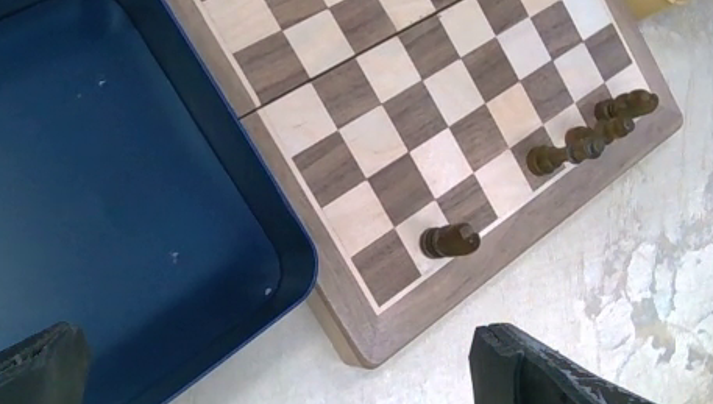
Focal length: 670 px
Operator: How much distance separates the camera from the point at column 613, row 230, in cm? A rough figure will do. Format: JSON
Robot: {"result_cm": 46}
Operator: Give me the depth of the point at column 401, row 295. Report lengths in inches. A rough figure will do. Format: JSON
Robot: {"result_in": 14}
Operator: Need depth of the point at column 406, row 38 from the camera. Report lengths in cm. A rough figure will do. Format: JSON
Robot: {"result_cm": 38}
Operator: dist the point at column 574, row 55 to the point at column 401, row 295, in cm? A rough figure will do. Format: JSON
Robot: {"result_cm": 20}
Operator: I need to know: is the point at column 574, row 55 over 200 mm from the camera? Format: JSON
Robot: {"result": true}
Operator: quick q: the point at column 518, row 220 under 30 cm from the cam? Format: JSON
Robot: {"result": false}
